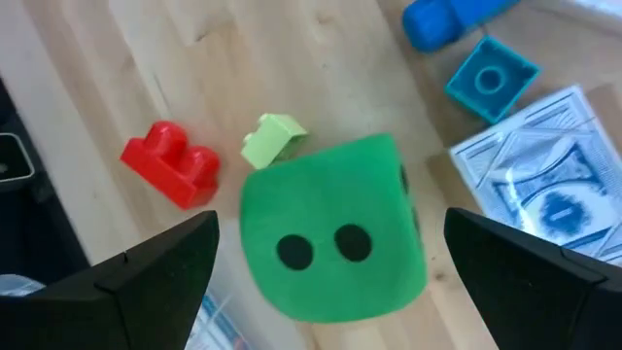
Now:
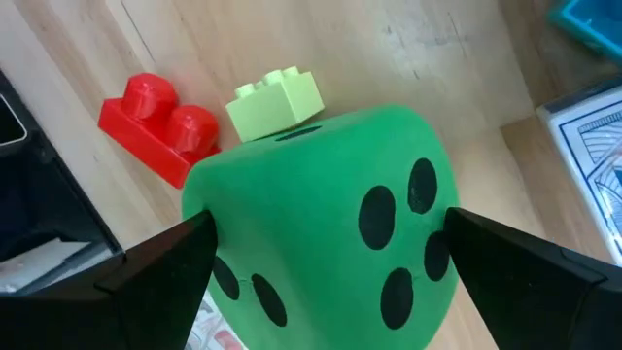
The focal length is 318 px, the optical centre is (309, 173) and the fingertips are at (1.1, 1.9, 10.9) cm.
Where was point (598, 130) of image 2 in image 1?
[477, 156]
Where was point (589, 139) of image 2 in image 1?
[473, 162]
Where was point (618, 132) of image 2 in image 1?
[487, 157]
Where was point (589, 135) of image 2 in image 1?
[472, 159]
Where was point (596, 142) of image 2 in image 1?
[477, 164]
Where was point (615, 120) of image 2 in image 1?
[485, 149]
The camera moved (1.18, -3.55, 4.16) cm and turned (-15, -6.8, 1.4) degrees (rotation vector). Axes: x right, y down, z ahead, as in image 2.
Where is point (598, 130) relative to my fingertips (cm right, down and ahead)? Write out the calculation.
In image 1: (477, 156)
Lens distortion: small
Without the rotation = (477, 156) rotated by (15, 6.8, -1.4) degrees = (538, 59)
Shift in y = 59 − 130 = -71 px
Pixels from centre = 59 − 173 = -114 px
Depth = (focal length × move down − pixels from centre × move ahead) / shift = (318 × (-3.55) − (-114) × 4.16) / (-71) = (-1128.9 − (-474.24)) / (-71) = -654.66 / (-71) = 9.2 cm
Right of the camera = (x − centre x) × depth / focal length = (598 − 309) × 9.2 / 318 = 8.4 cm
Down from the camera = (y − centre y) × depth / focal length = (130 − 173) × 9.2 / 318 = -1.2 cm
Offset = (right, down, depth) − fingertips = (8.4, -1.2, 9.2) − (1.1, 1.9, 10.9) = (7.3, -3.1, -1.7) cm
If I closed now, would that point be between the fingertips? no
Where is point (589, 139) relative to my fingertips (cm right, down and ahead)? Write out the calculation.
In image 1: (473, 162)
Lens distortion: small
Without the rotation = (473, 162) rotated by (15, 6.8, -1.4) degrees = (533, 66)
Shift in y = 66 − 139 = -73 px
Pixels from centre = 66 − 173 = -107 px
Depth = (focal length × move down − pixels from centre × move ahead) / shift = (318 × (-3.55) − (-107) × 4.16) / (-73) = (-1128.9 − (-445.12)) / (-73) = -683.78 / (-73) = 9.4 cm
Right of the camera = (x − centre x) × depth / focal length = (589 − 309) × 9.4 / 318 = 8.3 cm
Down from the camera = (y − centre y) × depth / focal length = (139 − 173) × 9.4 / 318 = -1.0 cm
Offset = (right, down, depth) − fingertips = (8.3, -1.0, 9.4) − (1.1, 1.9, 10.9) = (7.2, -2.9, -1.5) cm
If I closed now, would that point be between the fingertips? no
